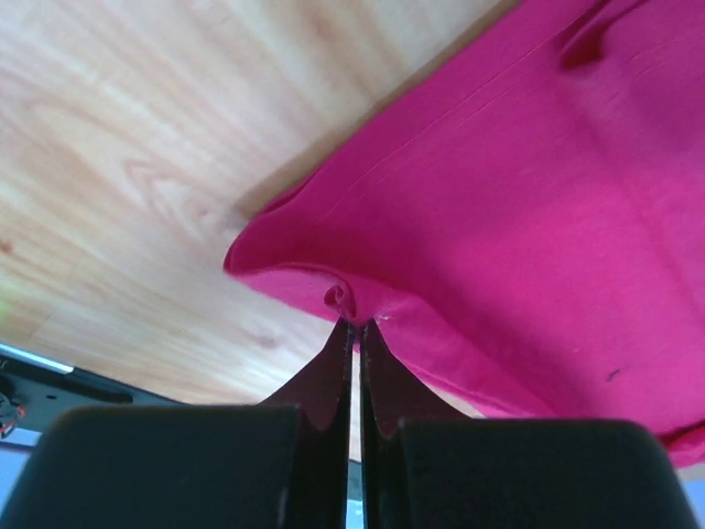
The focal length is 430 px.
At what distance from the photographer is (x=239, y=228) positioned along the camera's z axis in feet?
0.580

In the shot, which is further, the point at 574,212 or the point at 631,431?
the point at 574,212

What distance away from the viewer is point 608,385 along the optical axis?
32.4cm

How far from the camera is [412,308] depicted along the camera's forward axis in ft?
0.639

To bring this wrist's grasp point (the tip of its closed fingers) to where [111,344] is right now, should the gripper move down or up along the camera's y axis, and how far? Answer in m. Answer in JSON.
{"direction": "down", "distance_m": 0.024}

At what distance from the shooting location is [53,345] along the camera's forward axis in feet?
0.806

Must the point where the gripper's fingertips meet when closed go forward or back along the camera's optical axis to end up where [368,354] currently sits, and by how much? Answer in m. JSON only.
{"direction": "back", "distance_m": 0.041}

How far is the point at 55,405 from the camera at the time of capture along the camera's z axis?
0.293 m

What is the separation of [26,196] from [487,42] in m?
0.168

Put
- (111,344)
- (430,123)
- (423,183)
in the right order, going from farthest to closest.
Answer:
1. (111,344)
2. (423,183)
3. (430,123)

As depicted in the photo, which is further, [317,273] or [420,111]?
[317,273]

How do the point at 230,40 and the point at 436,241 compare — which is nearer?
the point at 230,40

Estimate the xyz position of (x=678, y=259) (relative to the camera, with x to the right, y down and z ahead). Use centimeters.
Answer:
(15.2, -0.4, 20.3)

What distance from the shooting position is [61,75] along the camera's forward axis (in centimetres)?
12.3

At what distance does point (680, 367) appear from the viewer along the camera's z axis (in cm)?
30.5

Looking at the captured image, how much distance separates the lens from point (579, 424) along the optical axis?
0.033m

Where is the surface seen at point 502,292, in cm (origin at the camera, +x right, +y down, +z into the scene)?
(7.3, 1.3, 22.1)

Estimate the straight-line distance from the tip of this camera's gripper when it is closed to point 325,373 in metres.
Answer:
0.055

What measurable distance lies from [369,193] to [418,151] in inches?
0.97

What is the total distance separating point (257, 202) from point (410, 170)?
0.060 m

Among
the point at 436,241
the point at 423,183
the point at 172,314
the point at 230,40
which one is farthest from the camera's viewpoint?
the point at 172,314

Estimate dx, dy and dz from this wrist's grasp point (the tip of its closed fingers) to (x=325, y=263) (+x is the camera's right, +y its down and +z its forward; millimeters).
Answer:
(-13, -22, 30)

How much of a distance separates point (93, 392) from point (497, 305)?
0.265 metres

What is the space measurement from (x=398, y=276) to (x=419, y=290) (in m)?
0.016

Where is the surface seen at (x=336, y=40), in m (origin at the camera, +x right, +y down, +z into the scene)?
(-0.007, -0.064, 0.119)

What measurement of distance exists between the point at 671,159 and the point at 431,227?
90 mm

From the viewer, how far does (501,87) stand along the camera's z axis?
13.1cm
